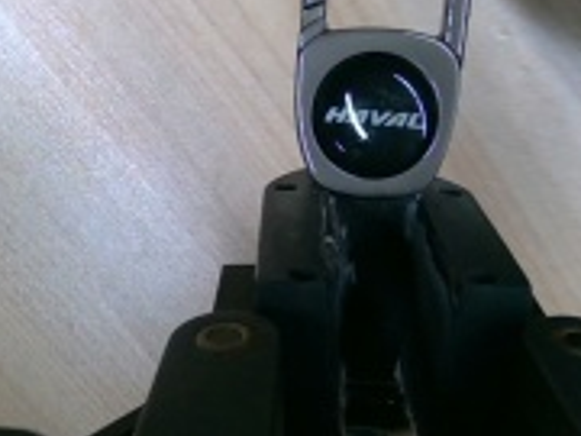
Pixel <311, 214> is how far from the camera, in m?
Roughly 0.093 m from the viewpoint.
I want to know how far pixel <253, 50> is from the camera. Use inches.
It's 6.2 in away.
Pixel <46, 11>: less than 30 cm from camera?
yes
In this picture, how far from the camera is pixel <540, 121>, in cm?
It's 16.3 cm away.
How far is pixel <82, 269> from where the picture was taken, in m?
Somewhere near 0.172 m.
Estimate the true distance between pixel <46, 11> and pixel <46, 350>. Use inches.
My estimate is 3.2 in.
